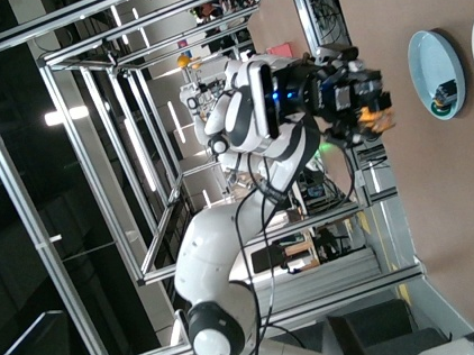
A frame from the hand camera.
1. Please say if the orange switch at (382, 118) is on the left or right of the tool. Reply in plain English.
The orange switch at (382, 118) lies to the gripper's right.
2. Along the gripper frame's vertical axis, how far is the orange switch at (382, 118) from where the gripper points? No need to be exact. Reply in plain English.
The up/down move of the end effector in its own frame that lines it up with the orange switch at (382, 118) is 8 cm up.
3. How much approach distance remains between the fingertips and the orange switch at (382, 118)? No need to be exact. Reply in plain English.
Along the gripper's pointing direction, the orange switch at (382, 118) lies ahead of the fingertips by 37 cm.
